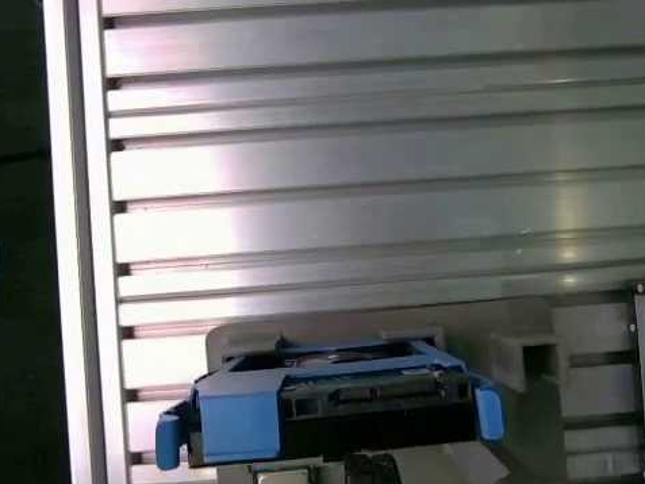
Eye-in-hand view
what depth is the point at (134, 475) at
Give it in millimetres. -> ~331 millimetres
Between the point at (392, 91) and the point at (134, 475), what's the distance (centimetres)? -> ~29.3 centimetres
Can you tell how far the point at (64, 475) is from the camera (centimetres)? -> ~111.9 centimetres
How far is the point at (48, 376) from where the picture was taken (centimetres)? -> ~113.5 centimetres
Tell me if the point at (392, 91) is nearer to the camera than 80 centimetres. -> yes
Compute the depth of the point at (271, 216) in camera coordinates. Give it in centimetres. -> ~34.1 centimetres
